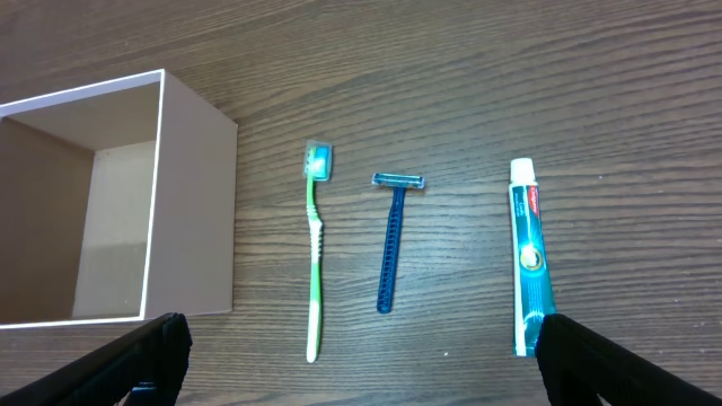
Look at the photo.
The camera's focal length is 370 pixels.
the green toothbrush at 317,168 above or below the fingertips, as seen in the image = above
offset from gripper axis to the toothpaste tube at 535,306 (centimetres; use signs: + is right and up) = 13, -10
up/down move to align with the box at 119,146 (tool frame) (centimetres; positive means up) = -4
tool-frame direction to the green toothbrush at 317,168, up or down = down
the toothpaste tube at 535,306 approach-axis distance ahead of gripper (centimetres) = 13
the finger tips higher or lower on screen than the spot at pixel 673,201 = lower
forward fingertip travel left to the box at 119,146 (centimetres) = 32
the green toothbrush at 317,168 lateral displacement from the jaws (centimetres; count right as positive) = -4
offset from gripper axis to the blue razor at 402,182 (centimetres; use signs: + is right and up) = 4, -4
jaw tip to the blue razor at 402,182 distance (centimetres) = 22
